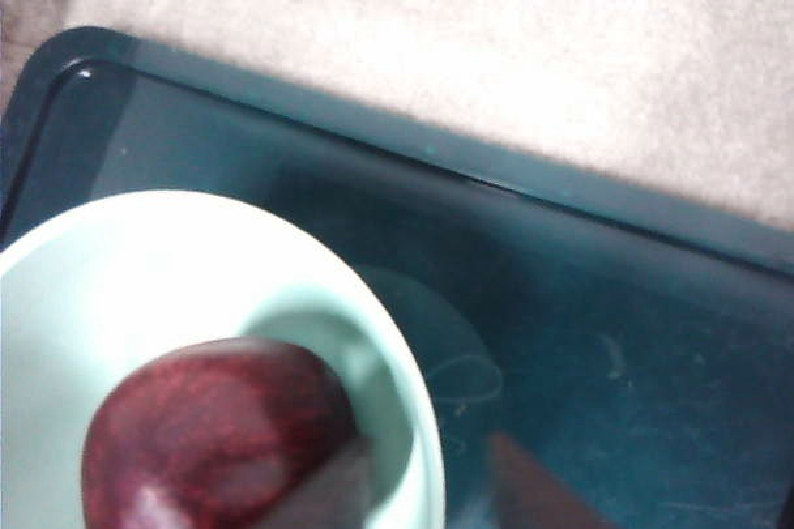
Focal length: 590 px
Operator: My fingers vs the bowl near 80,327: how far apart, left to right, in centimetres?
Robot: left by 8.5 centimetres
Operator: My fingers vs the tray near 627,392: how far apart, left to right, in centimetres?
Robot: right by 5.0 centimetres
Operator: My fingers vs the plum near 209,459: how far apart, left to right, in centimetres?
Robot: left by 4.1 centimetres
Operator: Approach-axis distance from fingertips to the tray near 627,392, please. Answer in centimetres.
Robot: 2.9 centimetres
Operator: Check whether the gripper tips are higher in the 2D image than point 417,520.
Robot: yes
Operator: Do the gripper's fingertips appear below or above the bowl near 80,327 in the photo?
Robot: below
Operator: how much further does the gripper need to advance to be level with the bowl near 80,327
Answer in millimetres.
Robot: 27 millimetres
